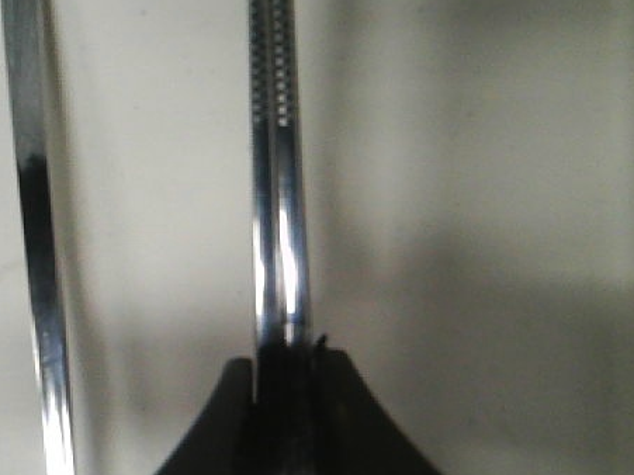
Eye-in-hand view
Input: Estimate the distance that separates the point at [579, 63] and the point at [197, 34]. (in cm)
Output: 7.8 cm
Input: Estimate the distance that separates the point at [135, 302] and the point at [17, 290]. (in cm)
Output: 2.6 cm
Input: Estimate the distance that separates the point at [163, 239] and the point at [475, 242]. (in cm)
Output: 6.5 cm
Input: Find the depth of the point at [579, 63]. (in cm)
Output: 14.1 cm
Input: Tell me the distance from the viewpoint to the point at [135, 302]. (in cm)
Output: 14.7 cm
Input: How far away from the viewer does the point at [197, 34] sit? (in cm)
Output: 14.5 cm
